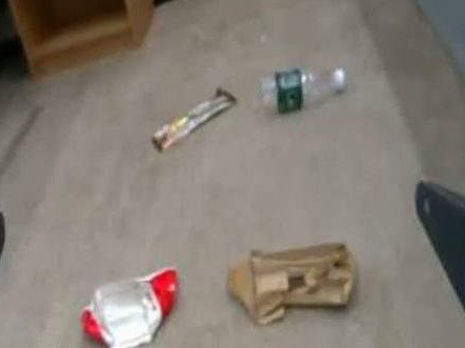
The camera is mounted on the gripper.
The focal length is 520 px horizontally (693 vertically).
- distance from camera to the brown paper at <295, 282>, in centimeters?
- 71.6 cm
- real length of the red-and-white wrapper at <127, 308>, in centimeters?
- 14.4 cm
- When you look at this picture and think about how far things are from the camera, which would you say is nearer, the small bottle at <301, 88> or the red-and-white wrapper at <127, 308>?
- the red-and-white wrapper
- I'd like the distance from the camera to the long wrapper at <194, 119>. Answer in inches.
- 47.5 in
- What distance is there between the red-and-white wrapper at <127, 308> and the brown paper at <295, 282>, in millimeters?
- 250 mm
